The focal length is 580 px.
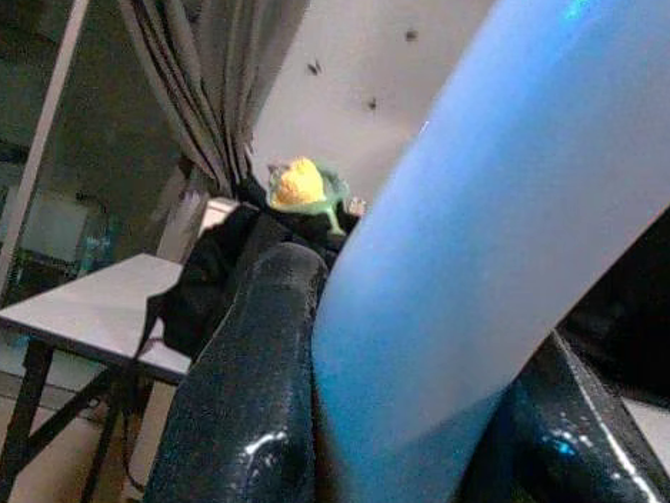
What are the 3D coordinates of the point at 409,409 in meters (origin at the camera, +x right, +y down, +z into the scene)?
(0.008, 0.017, 0.064)

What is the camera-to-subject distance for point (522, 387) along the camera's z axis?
2.45 inches

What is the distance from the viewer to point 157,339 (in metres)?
0.814

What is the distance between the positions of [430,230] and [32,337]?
3.218 ft

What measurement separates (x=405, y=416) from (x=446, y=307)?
0.013m

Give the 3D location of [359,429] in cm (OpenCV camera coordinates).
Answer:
(0.3, 2.0, 6.5)

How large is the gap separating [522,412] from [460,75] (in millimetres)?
36

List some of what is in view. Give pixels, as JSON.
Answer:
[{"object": "dustpan handle", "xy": [513, 167]}]

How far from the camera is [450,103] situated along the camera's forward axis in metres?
0.062

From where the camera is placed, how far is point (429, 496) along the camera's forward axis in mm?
69

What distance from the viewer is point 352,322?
64 millimetres

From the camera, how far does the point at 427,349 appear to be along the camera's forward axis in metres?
0.061

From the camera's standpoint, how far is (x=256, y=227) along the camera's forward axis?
738 millimetres

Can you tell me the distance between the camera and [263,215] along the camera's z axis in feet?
2.427
